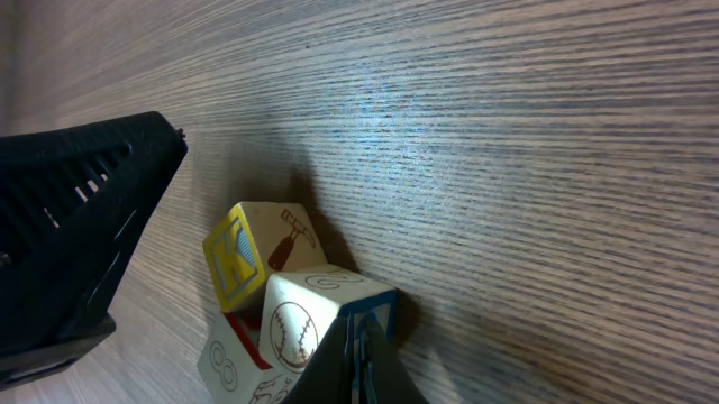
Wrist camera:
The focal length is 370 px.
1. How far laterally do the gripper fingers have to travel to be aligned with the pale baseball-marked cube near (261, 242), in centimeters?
left 3.1 cm
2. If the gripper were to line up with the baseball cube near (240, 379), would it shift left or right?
left
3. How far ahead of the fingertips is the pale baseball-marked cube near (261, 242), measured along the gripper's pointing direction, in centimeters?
3.2 cm
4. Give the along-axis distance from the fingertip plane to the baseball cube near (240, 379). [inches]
0.5 in
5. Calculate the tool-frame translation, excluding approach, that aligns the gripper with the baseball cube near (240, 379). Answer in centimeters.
left 3.8 cm; down 3.3 cm
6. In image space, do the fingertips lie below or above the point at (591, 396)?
above
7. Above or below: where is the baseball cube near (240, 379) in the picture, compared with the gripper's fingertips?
below
